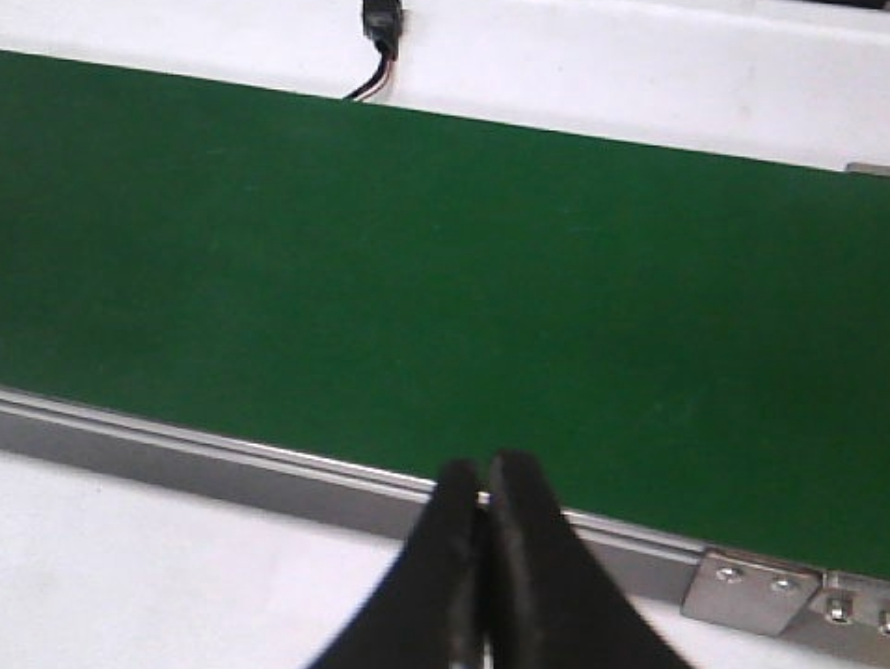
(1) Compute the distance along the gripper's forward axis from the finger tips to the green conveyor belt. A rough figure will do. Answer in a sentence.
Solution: Along the gripper's pointing direction, the green conveyor belt lies ahead of the fingertips by 17 centimeters.
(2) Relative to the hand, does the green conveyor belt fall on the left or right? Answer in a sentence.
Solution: Aligning the TCP with the green conveyor belt requires a shift to the right.
